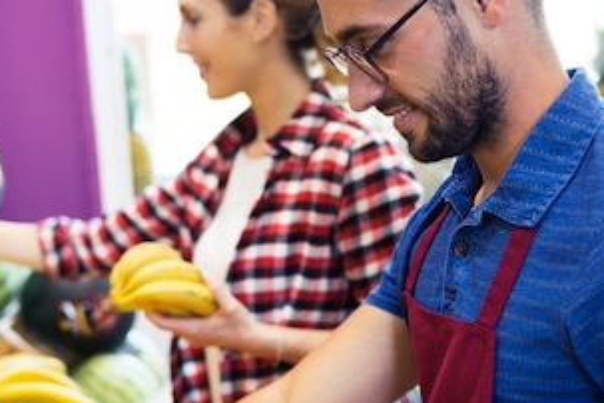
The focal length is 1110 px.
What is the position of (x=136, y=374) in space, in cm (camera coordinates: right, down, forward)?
(-51, 53, 339)

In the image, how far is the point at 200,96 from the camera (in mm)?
4782

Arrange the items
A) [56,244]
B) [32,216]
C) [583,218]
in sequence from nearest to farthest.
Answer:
1. [583,218]
2. [56,244]
3. [32,216]

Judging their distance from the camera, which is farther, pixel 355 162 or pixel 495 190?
pixel 355 162

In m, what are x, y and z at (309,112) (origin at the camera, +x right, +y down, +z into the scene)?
(0.02, -0.18, 2.28)

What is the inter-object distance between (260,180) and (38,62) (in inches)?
58.5

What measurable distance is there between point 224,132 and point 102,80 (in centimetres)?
127

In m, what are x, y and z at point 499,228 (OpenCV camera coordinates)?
(0.23, 0.03, 1.32)

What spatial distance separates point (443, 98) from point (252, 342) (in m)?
0.92

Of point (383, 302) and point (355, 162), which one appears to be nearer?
point (383, 302)

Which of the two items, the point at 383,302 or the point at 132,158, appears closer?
the point at 383,302

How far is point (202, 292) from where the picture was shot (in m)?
2.12

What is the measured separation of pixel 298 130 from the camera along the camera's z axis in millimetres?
2256

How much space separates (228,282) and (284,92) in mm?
416

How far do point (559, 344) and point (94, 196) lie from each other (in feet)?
8.85

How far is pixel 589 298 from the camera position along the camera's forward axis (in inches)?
45.7

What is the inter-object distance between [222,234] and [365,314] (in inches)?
33.3

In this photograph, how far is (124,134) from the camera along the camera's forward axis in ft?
12.4

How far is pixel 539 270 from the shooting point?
124cm

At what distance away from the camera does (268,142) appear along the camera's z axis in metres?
2.27

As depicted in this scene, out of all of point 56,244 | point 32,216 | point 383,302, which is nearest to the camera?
point 383,302

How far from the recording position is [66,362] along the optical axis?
3.35 metres

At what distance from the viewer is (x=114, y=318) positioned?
3.38 meters
